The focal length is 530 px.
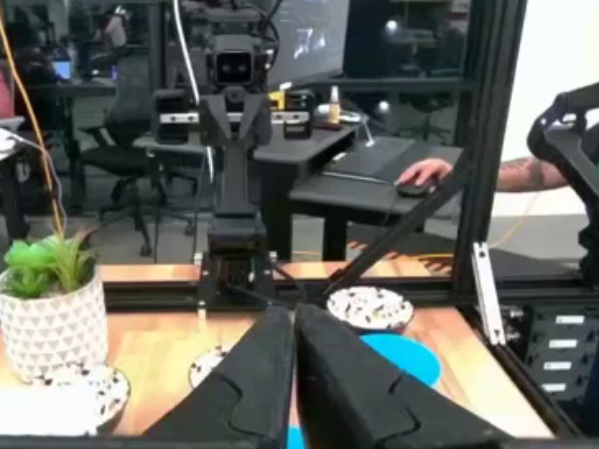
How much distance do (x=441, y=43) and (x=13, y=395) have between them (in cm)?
349.7

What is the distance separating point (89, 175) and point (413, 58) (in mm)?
2215

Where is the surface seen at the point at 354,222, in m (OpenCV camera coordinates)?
(0.115, -0.003, 1.176)

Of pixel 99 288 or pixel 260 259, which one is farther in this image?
pixel 260 259

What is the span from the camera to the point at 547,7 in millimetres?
2830

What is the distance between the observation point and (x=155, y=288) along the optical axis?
2.827 ft

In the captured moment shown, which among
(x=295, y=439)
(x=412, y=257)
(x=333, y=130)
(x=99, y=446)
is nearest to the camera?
(x=99, y=446)

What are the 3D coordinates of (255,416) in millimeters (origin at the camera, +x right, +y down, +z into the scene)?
(-5, 22, 61)

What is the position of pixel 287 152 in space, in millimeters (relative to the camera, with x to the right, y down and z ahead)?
(-32, -166, 1239)

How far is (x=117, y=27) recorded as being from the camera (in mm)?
3195

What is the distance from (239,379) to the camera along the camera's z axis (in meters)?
0.071

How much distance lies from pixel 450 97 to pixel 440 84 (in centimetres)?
10.9

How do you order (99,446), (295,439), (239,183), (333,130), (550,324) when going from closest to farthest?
(99,446) → (295,439) → (239,183) → (550,324) → (333,130)

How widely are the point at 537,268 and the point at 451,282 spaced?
7.20 inches

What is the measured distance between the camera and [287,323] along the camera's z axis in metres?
0.095

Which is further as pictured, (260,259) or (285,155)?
(285,155)

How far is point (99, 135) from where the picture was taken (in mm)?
3285

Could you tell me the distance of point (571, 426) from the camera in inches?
24.23

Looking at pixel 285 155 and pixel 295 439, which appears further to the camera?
pixel 285 155

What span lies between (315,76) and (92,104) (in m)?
2.352

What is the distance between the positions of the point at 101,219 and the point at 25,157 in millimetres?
1056

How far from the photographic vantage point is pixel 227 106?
23.77 inches

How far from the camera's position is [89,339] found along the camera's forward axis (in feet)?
2.156
